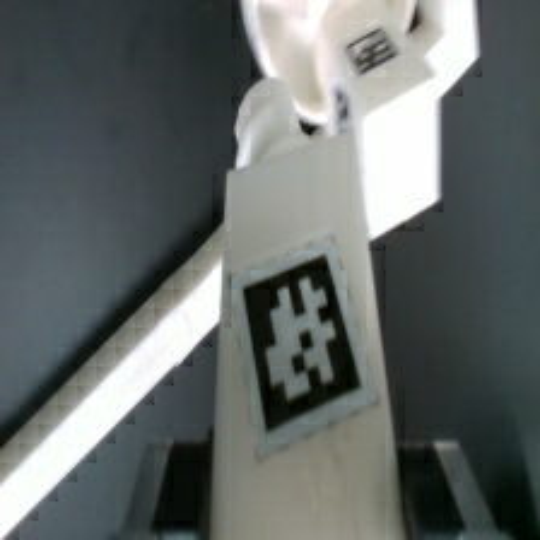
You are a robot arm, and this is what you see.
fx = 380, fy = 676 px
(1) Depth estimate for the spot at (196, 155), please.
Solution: Around 0.252 m.
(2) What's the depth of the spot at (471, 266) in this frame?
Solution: Around 0.325 m.
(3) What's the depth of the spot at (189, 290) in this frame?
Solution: Around 0.247 m.
